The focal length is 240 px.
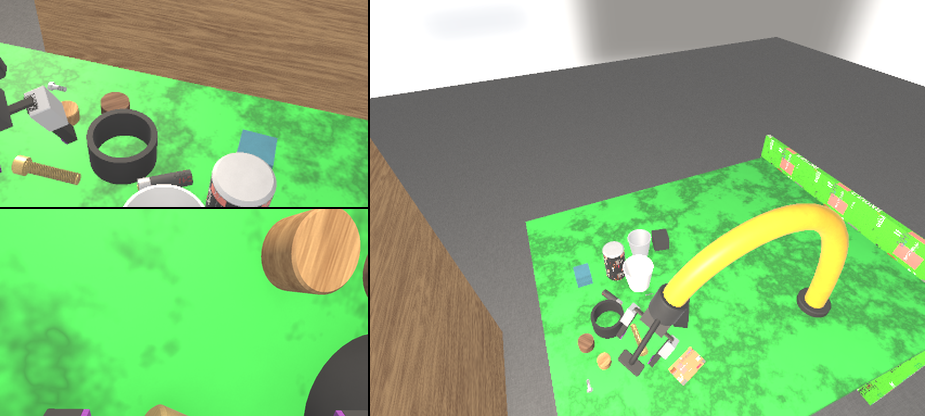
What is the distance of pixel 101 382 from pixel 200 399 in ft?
0.16

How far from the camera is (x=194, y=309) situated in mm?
110

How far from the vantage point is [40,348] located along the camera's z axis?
3.68 inches

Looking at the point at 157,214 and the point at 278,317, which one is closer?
the point at 157,214

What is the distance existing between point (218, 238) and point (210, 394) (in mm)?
74

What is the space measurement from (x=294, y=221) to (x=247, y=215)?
2.1 cm

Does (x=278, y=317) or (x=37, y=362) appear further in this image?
(x=278, y=317)

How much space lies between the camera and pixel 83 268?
93 millimetres

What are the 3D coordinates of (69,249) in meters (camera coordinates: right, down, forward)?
(-0.043, -0.024, 0.091)

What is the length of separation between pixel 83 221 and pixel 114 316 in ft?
0.12

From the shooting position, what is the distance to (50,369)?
0.314ft

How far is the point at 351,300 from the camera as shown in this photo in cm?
13.7

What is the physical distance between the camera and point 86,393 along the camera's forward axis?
0.333ft

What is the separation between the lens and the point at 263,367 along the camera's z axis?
4.98 inches

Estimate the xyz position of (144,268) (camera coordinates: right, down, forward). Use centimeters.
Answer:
(-1.6, -1.8, 10.0)

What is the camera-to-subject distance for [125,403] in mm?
107

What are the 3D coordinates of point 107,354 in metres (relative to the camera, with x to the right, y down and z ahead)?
(-0.032, 0.017, 0.102)

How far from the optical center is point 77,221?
0.296ft
